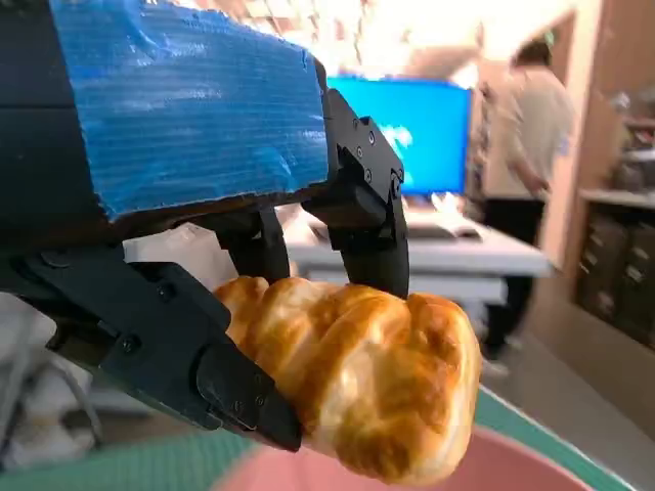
i need the depth for the bread near 368,380
I need it in millimeters. Tell me briefly. Write "skip" for anything that's not in the picture.

Estimated at 126 millimetres.

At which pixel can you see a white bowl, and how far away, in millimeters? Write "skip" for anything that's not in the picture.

skip

Find a pink bowl and give the pixel. Write "skip" for anything that's not in the picture.

501,469

